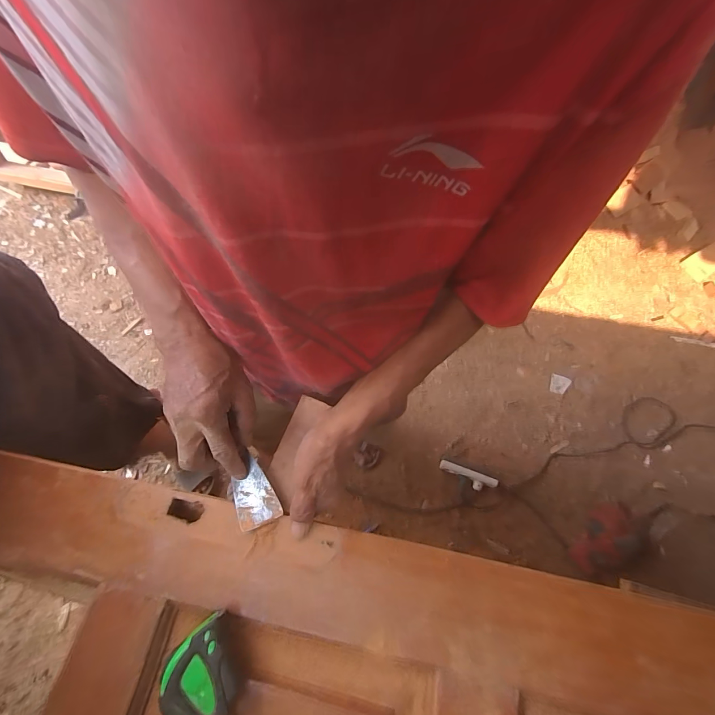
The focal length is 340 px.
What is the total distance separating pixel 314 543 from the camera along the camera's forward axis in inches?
14.15

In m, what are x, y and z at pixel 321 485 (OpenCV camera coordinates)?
(-0.037, 0.132, 0.349)

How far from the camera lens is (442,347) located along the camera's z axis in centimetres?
35.2

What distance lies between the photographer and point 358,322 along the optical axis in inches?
12.43

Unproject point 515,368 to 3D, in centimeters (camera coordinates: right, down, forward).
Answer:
(61.7, 4.3, 132.1)

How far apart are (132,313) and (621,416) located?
1999 millimetres

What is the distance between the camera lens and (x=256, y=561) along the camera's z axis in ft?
1.162

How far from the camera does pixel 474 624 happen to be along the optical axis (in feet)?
1.095

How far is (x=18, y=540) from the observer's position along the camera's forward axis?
353 millimetres

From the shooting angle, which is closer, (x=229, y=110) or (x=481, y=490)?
(x=229, y=110)

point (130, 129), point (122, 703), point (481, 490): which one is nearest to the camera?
point (130, 129)

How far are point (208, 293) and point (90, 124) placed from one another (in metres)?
0.123

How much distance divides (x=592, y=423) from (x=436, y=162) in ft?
4.468

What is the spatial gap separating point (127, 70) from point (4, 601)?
1.657 meters

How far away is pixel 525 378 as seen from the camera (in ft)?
4.273

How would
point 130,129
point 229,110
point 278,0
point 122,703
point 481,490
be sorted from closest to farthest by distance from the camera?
point 278,0
point 229,110
point 130,129
point 122,703
point 481,490

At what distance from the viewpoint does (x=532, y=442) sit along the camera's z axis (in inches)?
47.99

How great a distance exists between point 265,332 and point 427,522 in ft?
3.352

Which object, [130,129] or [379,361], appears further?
[379,361]

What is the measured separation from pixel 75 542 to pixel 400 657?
0.354m

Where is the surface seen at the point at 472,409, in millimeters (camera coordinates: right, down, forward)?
(429, 194, 1267)

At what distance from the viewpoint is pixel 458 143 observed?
163 mm

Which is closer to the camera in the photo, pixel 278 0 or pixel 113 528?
pixel 278 0
